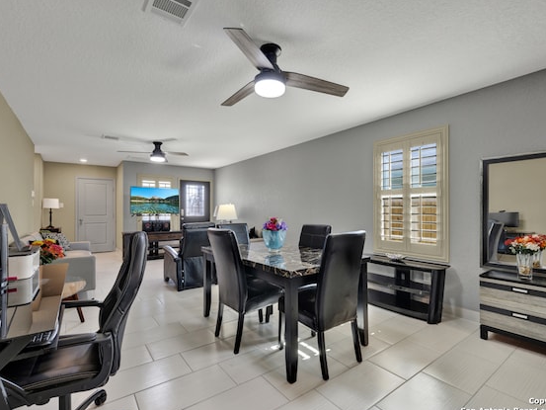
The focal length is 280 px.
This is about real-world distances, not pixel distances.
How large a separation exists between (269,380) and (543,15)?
10.3 feet

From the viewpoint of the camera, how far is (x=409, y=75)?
8.65 feet

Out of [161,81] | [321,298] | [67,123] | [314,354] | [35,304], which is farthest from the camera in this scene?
[67,123]

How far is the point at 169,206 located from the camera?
8024 millimetres

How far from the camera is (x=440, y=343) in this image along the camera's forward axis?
2518mm

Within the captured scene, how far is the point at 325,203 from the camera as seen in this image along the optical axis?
15.9ft

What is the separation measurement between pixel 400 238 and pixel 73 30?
395cm

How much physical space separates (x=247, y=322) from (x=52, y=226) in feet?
23.5

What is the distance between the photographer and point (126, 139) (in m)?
5.13

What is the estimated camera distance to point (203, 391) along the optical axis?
74.7 inches

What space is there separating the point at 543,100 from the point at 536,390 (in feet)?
8.06

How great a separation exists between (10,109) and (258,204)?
4.50 m

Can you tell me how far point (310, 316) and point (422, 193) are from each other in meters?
2.32

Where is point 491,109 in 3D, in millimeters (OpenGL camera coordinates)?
(2302, 1011, -2874)

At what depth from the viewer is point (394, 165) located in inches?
148

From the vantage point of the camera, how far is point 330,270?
2004mm

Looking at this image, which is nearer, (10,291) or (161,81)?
(10,291)

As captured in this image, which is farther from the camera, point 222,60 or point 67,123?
point 67,123

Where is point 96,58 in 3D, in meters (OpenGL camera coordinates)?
(-1.49, 1.24, -2.38)

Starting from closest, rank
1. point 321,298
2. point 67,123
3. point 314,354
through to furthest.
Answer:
point 321,298
point 314,354
point 67,123

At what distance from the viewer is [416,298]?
3.46 meters

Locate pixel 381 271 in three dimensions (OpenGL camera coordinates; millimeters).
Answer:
(1536, -931, -3880)

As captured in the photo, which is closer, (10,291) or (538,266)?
(10,291)
